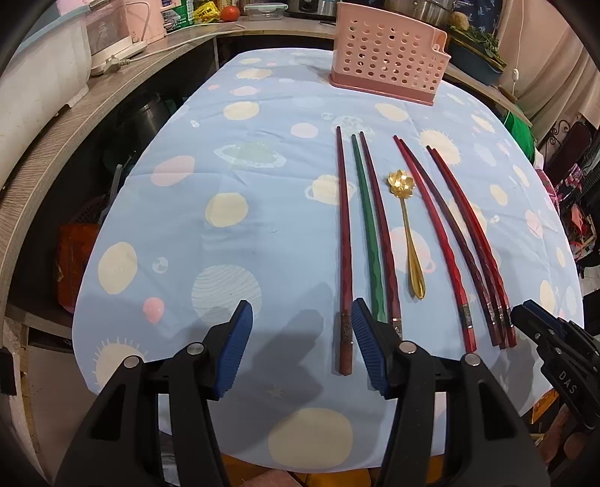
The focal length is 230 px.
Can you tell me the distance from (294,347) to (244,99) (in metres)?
0.298

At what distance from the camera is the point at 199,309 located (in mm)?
139

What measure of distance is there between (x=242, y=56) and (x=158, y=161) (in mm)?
375

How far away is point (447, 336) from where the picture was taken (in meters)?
0.136

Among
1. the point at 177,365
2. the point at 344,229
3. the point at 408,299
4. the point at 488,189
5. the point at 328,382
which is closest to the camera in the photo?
the point at 177,365

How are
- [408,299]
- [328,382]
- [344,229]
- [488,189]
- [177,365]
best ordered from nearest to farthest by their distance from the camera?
[177,365] → [328,382] → [408,299] → [344,229] → [488,189]

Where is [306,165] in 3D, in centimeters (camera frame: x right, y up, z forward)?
(0.6, 7.1, 20.3)

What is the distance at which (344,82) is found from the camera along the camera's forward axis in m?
0.289

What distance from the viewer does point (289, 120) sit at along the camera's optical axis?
9.35 inches

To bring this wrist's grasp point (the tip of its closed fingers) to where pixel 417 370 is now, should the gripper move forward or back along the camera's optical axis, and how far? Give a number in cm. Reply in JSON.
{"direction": "back", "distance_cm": 7.0}

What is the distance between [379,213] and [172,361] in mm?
173

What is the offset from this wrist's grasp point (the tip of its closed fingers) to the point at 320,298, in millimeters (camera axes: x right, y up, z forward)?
(13, -2, 18)

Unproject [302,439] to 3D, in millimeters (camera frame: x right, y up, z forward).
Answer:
(1, -121, 103)

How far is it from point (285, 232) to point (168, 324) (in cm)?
10.8

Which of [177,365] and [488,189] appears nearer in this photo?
[177,365]

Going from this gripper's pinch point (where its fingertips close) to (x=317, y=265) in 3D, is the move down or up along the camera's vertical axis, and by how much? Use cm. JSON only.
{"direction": "up", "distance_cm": 1.9}

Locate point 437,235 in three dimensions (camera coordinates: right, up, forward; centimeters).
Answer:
(11.9, 0.7, 17.7)

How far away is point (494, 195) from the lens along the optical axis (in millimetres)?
209

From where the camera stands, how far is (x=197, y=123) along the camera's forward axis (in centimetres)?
23.3

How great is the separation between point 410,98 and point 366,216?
27.7cm

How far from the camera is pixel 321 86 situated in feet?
0.953

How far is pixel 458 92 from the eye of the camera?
38.8 centimetres

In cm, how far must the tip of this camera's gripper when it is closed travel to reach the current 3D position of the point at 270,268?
3.7

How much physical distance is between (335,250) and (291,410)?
11.4cm

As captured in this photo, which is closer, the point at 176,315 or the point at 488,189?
the point at 176,315

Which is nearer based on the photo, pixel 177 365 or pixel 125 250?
pixel 177 365

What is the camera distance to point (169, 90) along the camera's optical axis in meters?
0.443
